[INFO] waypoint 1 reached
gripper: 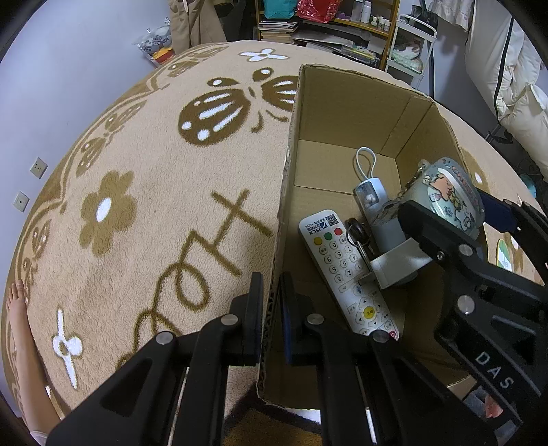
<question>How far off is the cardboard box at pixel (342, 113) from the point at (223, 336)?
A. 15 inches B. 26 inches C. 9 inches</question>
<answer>C.</answer>
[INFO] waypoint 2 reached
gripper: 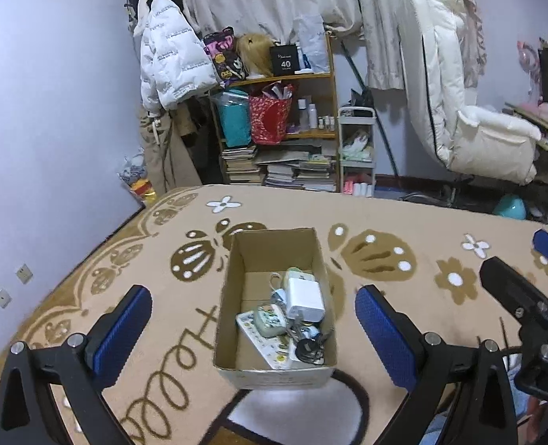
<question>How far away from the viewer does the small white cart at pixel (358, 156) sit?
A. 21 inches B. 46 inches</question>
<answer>B.</answer>
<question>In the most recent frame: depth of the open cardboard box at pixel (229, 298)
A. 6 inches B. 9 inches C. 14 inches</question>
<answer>C.</answer>
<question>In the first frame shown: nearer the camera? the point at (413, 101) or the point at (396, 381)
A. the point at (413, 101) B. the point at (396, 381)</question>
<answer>B.</answer>
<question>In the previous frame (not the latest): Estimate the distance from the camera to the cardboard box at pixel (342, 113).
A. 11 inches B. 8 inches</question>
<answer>B.</answer>
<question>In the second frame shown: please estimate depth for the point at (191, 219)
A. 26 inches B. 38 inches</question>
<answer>A.</answer>
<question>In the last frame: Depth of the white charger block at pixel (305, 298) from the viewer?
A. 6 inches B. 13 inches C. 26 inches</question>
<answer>B.</answer>
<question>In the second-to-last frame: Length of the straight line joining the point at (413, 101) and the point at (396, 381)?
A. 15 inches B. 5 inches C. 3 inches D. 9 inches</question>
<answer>D.</answer>
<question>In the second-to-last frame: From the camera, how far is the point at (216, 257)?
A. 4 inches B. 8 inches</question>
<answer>B.</answer>
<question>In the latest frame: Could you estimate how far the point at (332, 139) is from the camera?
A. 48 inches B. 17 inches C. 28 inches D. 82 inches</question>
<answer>A.</answer>
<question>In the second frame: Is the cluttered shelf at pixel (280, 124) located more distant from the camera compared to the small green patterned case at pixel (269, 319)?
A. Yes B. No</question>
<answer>A.</answer>
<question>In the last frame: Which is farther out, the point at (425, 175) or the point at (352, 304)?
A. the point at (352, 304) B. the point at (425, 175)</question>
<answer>B.</answer>
